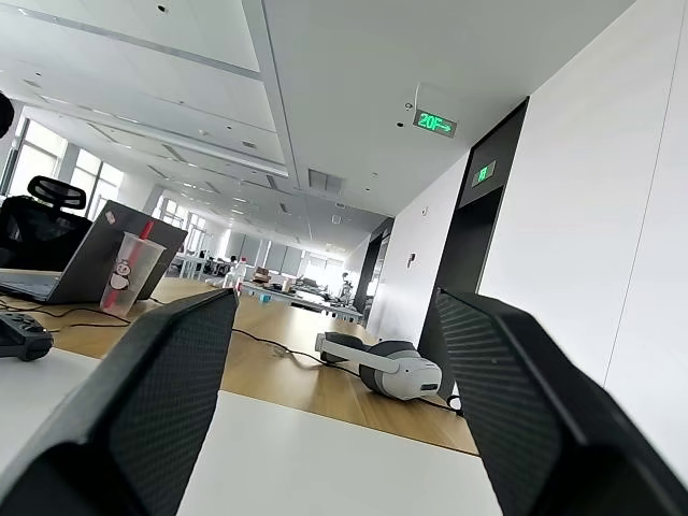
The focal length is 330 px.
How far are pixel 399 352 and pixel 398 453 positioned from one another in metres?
0.25

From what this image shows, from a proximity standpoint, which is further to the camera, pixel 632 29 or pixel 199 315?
pixel 632 29

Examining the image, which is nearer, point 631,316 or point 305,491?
point 305,491

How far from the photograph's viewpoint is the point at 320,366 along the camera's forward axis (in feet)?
2.38

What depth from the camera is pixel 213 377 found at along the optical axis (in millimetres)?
88

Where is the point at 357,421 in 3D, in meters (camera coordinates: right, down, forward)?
(0.023, 0.209, 0.474)

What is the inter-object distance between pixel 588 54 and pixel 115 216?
233.0cm

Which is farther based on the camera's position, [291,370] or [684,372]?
[684,372]

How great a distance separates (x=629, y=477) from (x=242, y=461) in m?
0.33

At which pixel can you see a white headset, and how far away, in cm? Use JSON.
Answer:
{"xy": [386, 372], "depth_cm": 60.8}

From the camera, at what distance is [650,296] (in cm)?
108.1

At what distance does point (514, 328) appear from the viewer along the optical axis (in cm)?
7.0

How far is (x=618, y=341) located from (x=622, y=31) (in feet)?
4.83

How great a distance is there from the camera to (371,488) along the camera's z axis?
1.050ft

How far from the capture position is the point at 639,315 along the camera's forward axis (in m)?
1.10

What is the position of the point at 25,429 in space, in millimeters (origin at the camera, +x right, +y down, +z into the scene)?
(-262, 126, 266)

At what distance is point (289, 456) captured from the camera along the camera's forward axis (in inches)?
13.21

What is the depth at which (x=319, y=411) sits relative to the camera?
0.48 m
